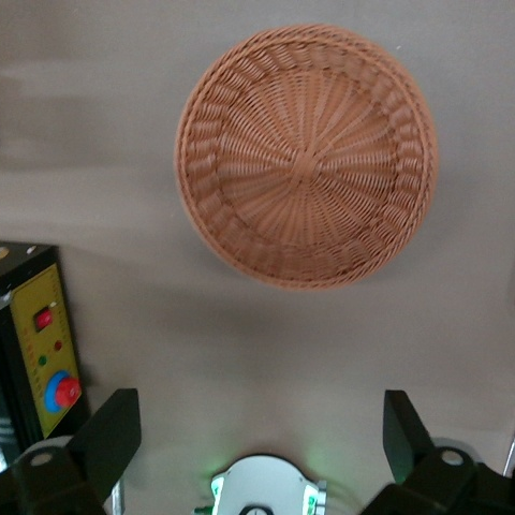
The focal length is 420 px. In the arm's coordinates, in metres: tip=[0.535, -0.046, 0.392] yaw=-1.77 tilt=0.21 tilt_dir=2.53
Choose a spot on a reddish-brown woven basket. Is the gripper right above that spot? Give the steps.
Reddish-brown woven basket: pixel (308, 158)
Spot straight below the gripper: (310, 197)
Gap right in the picture ≈ -0.002 m
Gap up in the picture ≈ 0.047 m
Picture right, in the arm's axes = (cos(yaw), sin(yaw)) = (cos(-1.77), sin(-1.77)) = (-0.198, -0.980)
Picture up, in the arm's axes = (-sin(yaw), cos(yaw)) = (0.980, -0.198)
Move = gap right × picture right + gap up × picture up = -0.002 × (-0.198, -0.980) + 0.047 × (0.980, -0.198) = (0.046, -0.007) m
Goal = tip + move = (0.535, -0.046) + (0.046, -0.007) = (0.581, -0.053) m
Length of the move = √(0.046² + (-0.007)²) = 0.047 m
Lined up (within 0.02 m)? 0.047 ≥ 0.02, so no
